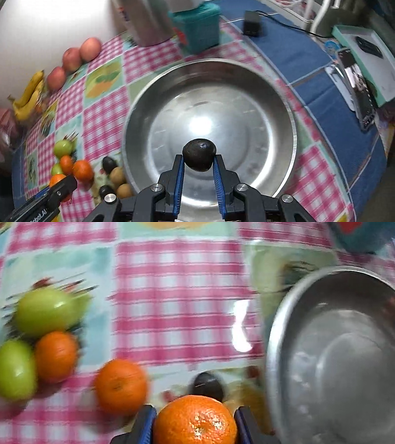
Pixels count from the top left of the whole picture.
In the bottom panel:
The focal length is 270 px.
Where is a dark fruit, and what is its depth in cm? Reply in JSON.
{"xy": [208, 383], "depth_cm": 18.8}
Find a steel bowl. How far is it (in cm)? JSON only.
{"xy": [384, 314], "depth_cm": 24.5}
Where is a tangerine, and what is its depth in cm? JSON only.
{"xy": [195, 437], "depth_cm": 9.3}
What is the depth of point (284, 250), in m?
0.26
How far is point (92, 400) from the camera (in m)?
0.19
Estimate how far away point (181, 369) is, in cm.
20.9
